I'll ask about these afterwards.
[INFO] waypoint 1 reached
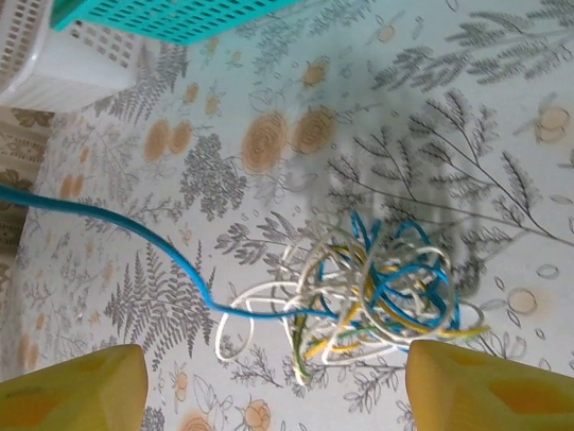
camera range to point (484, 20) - 7in.
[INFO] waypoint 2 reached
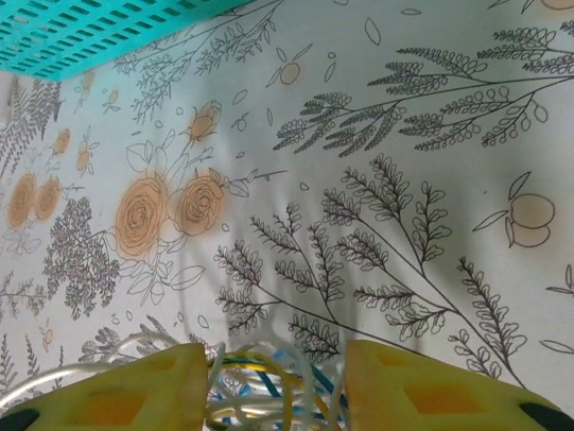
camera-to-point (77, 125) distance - 10in.
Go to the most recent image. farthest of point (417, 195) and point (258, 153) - Point (258, 153).
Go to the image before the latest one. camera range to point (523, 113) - 7in.
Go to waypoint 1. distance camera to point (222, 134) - 12in.
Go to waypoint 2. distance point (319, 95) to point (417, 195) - 2in.
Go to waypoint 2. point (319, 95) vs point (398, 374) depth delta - 3in.
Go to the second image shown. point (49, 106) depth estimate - 12in.
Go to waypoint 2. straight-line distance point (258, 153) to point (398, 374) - 4in.
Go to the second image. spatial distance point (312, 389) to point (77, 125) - 9in.
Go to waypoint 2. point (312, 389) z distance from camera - 5in.
